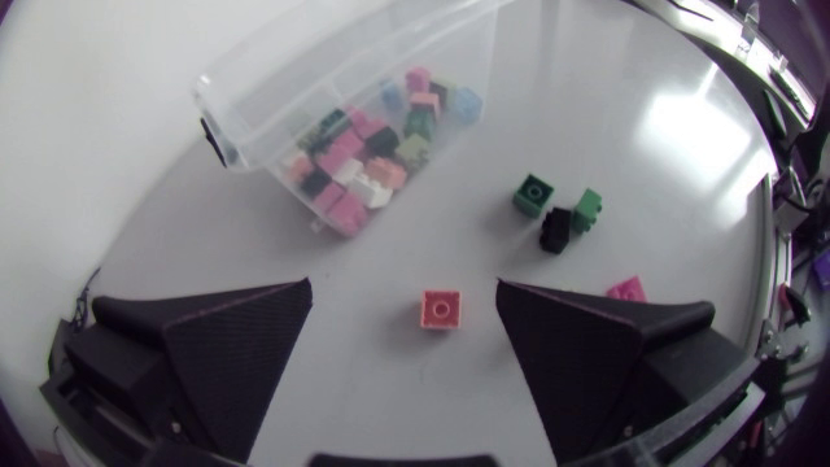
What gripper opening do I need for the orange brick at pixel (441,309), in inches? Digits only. 1.3
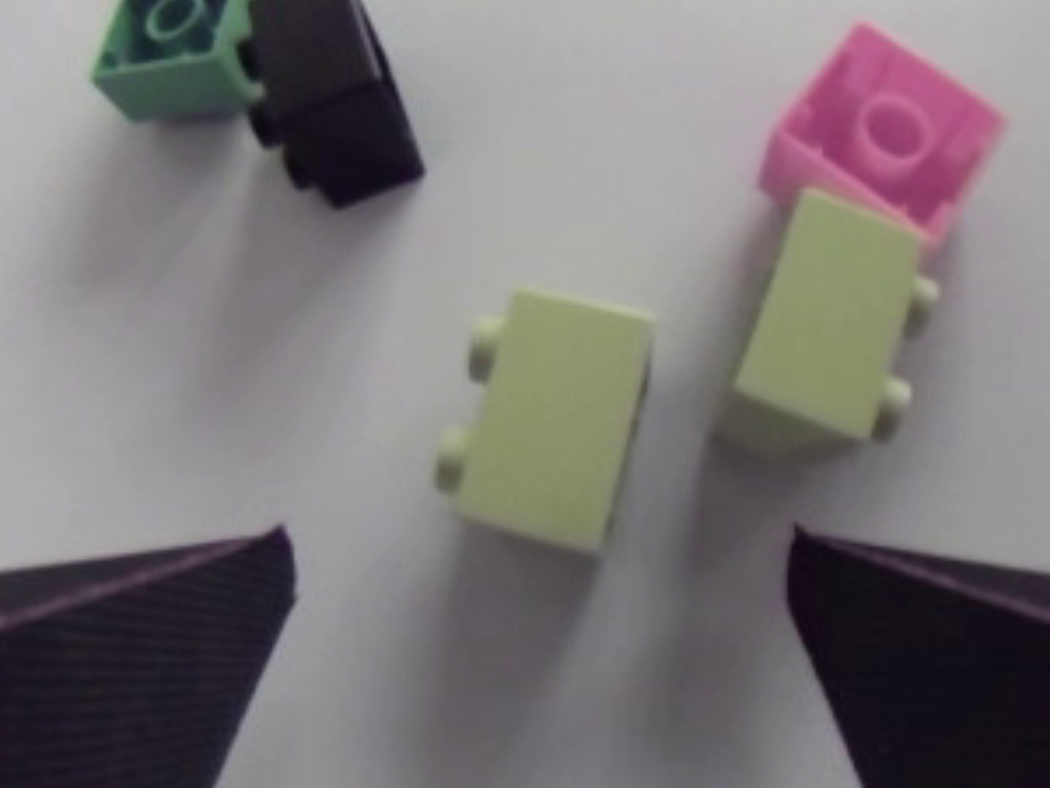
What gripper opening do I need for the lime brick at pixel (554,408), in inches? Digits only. 0.8
